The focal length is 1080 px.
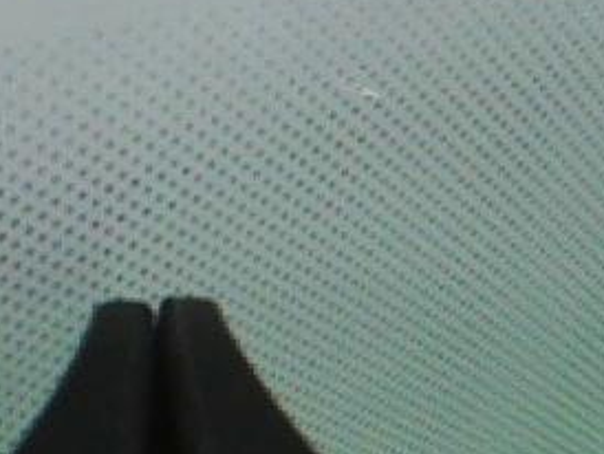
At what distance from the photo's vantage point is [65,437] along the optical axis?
89mm

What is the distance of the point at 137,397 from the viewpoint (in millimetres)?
96

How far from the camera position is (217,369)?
101 mm

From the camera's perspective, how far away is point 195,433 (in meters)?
0.091

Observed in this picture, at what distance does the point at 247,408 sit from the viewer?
9.5 centimetres

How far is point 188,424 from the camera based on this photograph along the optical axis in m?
0.092
